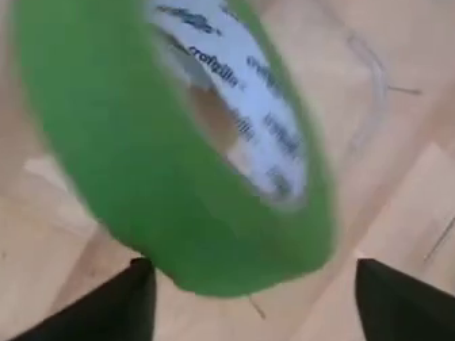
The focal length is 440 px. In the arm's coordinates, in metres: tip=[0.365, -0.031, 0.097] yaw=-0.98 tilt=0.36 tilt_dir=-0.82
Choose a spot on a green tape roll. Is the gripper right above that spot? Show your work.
Green tape roll: at (178, 135)
Going straight down, the gripper lands at: (259, 281)
Error right in the image ≈ -0.020 m
Error up in the image ≈ 0.038 m
Image right, in the arm's axes = (cos(yaw), sin(yaw)) = (cos(-0.98), sin(-0.98)) = (0.557, -0.830)
Image up, in the arm's axes = (-sin(yaw), cos(yaw)) = (0.830, 0.557)
Move = error right × image right + error up × image up = -0.020 × (0.557, -0.830) + 0.038 × (0.830, 0.557) = (0.020, 0.038) m
Target = tip + move = (0.365, -0.031) + (0.020, 0.038) = (0.385, 0.007) m
Length of the move = √(0.020² + 0.038²) = 0.043 m
Lined up (within 0.02 m)? 0.043 ≥ 0.02, so no
